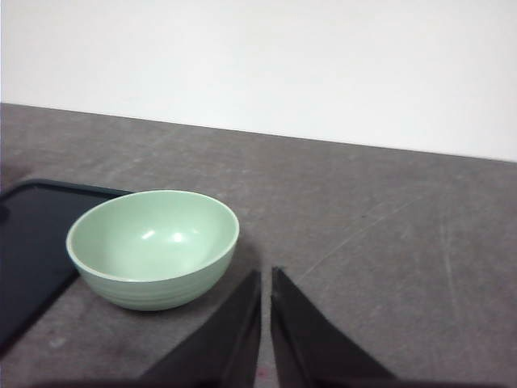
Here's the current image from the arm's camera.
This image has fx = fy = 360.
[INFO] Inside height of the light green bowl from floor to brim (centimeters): 5.5cm
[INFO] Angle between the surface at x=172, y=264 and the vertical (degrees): 87°
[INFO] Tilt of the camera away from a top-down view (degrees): 62°
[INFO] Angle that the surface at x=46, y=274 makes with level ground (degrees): 3°
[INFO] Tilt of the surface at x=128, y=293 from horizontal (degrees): 80°
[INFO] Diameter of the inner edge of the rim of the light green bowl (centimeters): 13.3cm
